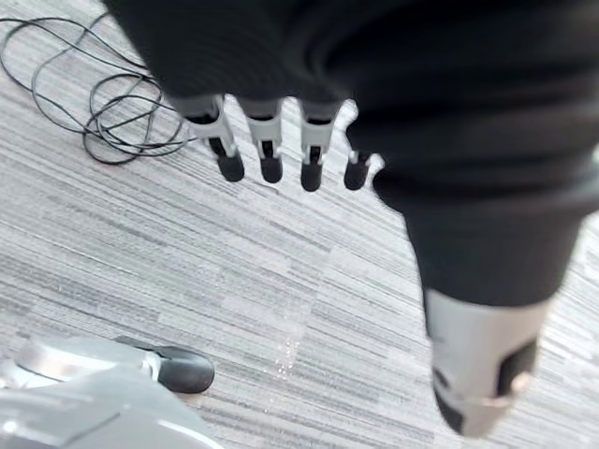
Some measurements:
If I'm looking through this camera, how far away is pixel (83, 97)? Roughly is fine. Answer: About 0.54 meters.
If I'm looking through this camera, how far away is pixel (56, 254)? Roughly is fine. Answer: About 0.48 meters.
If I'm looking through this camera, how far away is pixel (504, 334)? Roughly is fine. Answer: About 0.08 meters.
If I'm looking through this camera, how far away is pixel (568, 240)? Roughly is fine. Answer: About 0.06 meters.
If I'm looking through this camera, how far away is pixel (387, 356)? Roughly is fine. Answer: About 0.65 meters.
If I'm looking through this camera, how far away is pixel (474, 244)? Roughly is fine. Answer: About 0.07 meters.
